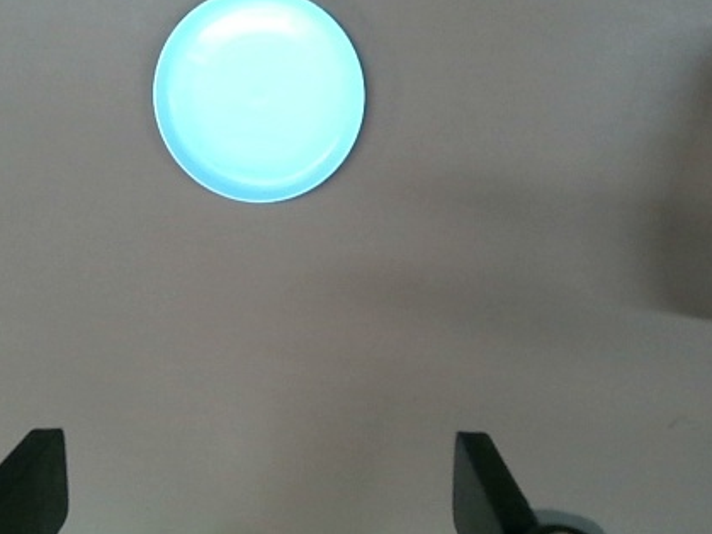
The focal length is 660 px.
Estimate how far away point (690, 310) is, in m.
0.615
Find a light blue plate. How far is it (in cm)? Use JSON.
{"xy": [259, 77], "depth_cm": 58.3}
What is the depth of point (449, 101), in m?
0.585
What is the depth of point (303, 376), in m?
0.652
